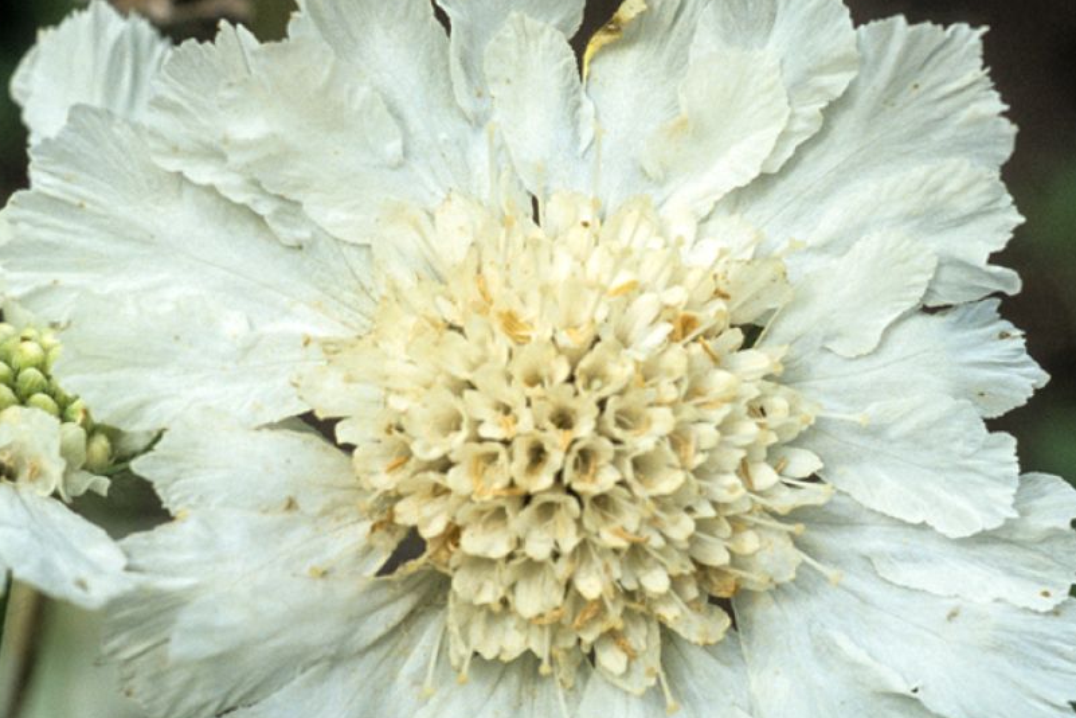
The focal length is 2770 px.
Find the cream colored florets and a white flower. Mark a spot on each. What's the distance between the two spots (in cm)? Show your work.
Cream colored florets: pixel (575, 429), depth ~ 16.9 cm
White flower: pixel (558, 439), depth ~ 16.9 cm
Difference across the image ~ 0.1 cm
Depth difference = 16.9 - 16.9 = 0.0 cm
Distance = sqrt(difference across the image**2 + depth difference**2) = sqrt(0.1**2 + 0.0**2) = 0.1 cm
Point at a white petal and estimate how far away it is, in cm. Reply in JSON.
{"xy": [168, 284], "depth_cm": 17.2}
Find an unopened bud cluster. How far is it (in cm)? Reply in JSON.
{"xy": [43, 390], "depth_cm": 17.1}
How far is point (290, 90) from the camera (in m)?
0.172
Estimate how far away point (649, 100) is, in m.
0.179
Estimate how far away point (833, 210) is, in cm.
17.7
